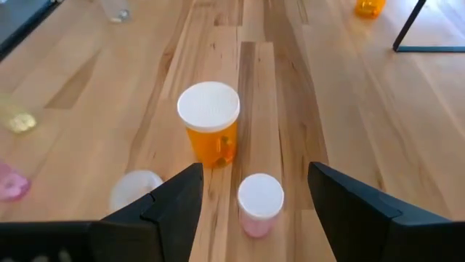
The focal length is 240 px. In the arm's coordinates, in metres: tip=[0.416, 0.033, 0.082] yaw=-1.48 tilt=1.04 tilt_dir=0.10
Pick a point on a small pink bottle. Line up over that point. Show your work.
Small pink bottle: at (260, 203)
Where the gripper would land: (257, 199)
Offset right in the image ≈ 0.001 m
Offset up in the image ≈ -0.002 m
Image right, in the arm's axes = (cos(yaw), sin(yaw)) = (cos(-1.48), sin(-1.48)) = (0.091, -0.996)
Image up, in the arm's axes = (-sin(yaw), cos(yaw)) = (0.996, 0.091)
Move = offset right · image right + offset up · image up = 0.001 · (0.091, -0.996) + (-0.002) · (0.996, 0.091) = (-0.002, -0.001) m
Target = tip + move = (0.416, 0.033) + (-0.002, -0.001) = (0.414, 0.032) m
Distance to move = √((-0.002)² + (-0.001)²) = 0.002 m
Lined up already (within 0.02 m)? 0.002 < 0.02, so yes
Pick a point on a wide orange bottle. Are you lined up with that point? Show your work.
Wide orange bottle: at (208, 123)
Where the gripper would land: (257, 199)
Offset right in the image ≈ -0.031 m
Offset up in the image ≈ 0.052 m
Image right, in the arm's axes = (cos(yaw), sin(yaw)) = (cos(-1.48), sin(-1.48)) = (0.091, -0.996)
Image up, in the arm's axes = (-sin(yaw), cos(yaw)) = (0.996, 0.091)
Move = offset right · image right + offset up · image up = -0.031 · (0.091, -0.996) + 0.052 · (0.996, 0.091) = (0.049, 0.036) m
Target = tip + move = (0.416, 0.033) + (0.049, 0.036) = (0.465, 0.069) m
Distance to move = √(0.049² + 0.036²) = 0.061 m
Lined up (within 0.02 m)? 0.061 ≥ 0.02, so no
